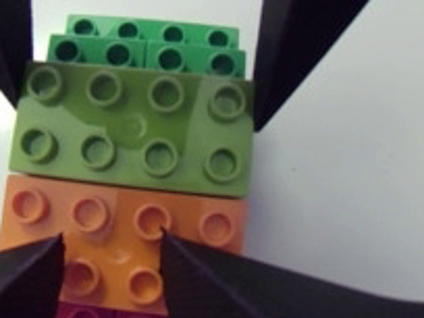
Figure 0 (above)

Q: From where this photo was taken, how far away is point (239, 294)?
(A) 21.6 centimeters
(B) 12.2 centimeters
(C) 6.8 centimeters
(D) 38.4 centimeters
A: C
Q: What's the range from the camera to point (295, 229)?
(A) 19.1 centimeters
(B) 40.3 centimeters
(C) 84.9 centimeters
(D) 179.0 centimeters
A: A
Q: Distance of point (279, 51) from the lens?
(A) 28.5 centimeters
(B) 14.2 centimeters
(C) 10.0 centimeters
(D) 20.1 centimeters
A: C
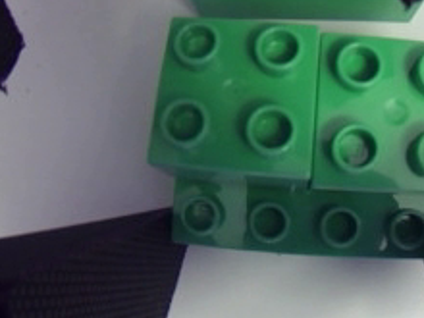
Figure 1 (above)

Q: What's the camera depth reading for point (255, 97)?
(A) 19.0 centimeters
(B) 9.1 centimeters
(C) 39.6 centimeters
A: B
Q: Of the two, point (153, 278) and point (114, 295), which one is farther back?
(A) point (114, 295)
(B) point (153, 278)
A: B
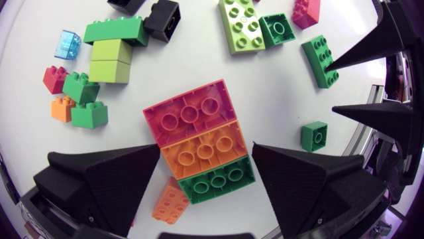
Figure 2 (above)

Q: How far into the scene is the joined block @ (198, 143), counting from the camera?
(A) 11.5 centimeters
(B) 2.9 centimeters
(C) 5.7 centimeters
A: A
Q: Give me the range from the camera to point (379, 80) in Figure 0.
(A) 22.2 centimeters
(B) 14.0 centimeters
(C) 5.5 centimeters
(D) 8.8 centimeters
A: A
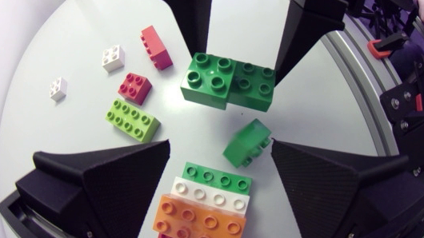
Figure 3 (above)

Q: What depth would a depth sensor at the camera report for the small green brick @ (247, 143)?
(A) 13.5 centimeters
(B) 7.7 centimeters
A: A
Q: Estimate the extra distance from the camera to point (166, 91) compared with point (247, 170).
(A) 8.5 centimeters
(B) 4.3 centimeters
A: B
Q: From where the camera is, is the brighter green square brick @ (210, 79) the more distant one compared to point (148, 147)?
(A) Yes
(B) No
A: A
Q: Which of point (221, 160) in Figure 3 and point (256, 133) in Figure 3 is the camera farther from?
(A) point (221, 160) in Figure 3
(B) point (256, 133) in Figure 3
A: A
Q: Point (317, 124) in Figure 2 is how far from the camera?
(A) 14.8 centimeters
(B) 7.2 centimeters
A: A
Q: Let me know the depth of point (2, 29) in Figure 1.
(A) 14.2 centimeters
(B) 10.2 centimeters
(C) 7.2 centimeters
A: C
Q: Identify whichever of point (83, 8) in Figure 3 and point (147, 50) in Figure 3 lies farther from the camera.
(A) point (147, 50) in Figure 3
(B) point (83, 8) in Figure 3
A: B
